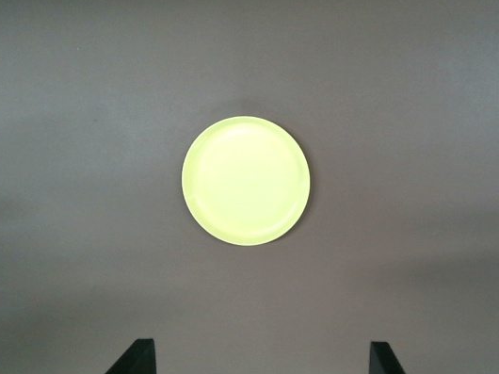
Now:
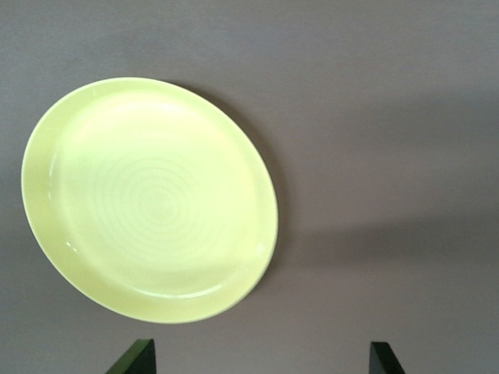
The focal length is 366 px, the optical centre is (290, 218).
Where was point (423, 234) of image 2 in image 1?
[384, 199]
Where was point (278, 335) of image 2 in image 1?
[305, 261]
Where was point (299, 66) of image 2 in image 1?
[323, 115]
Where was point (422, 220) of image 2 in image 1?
[383, 192]
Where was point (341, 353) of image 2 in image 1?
[342, 274]
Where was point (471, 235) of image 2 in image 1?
[409, 201]
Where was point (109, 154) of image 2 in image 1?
[227, 153]
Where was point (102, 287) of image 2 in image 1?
[211, 226]
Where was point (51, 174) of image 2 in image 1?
[197, 162]
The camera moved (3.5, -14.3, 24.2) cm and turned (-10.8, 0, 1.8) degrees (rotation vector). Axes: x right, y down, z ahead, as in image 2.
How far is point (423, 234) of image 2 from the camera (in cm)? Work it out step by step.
Same point in image 1: (384, 199)
Lens distortion: small
Corrected for the turn = (384, 199) rotated by (10.8, 0, -1.8) degrees = (385, 125)
Shift in y = 125 − 234 = -109 px
Pixels from centre = 125 − 218 = -93 px
Depth = (focal length × move down − pixels from centre × move ahead) / shift = (366 × (-14.3) − (-93) × 24.2) / (-109) = (-5233.8 − (-2250.6)) / (-109) = -2983.2 / (-109) = 27.4 cm
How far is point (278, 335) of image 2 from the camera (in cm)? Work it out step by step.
Same point in image 1: (305, 261)
Lens distortion: small
Corrected for the turn = (305, 261) rotated by (10.8, 0, -1.8) degrees = (305, 191)
Shift in y = 191 − 335 = -144 px
Pixels from centre = 191 − 218 = -27 px
Depth = (focal length × move down − pixels from centre × move ahead) / shift = (366 × (-14.3) − (-27) × 24.2) / (-144) = (-5233.8 − (-653.4)) / (-144) = -4580.4 / (-144) = 31.8 cm
